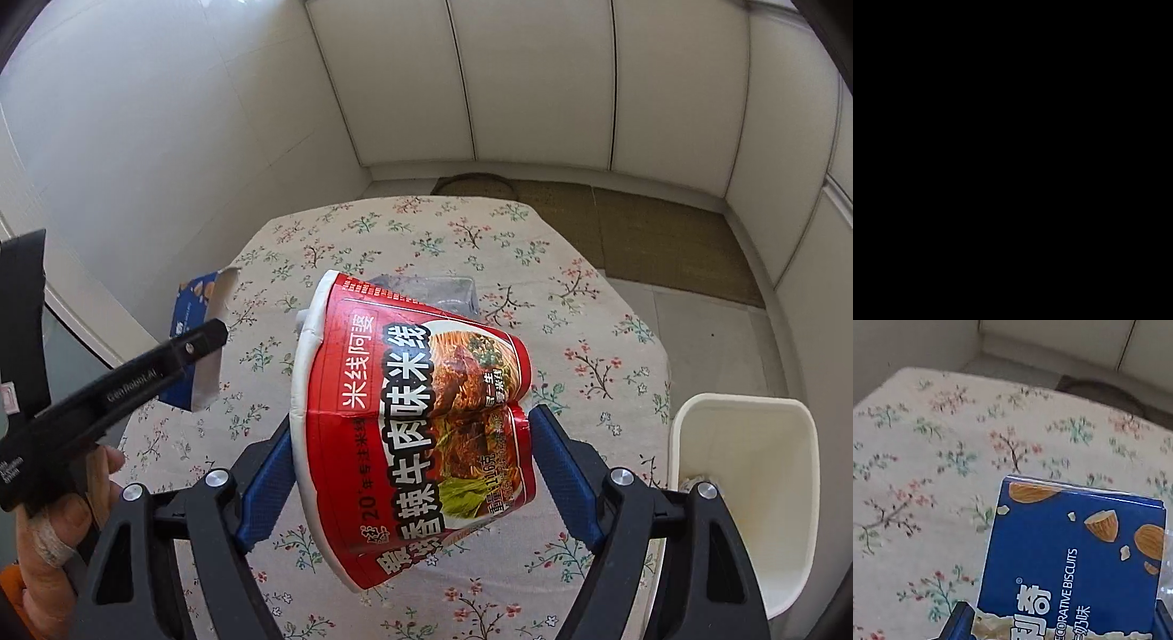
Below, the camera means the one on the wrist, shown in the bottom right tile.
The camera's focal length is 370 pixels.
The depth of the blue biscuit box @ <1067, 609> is ten centimetres.
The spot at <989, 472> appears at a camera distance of thirty-three centimetres.
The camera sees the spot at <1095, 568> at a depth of eleven centimetres.
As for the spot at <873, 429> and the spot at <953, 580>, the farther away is the spot at <873, 429>.
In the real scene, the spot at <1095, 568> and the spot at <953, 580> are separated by seventeen centimetres, point to point.
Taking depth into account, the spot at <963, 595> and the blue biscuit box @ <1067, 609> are sixteen centimetres apart.
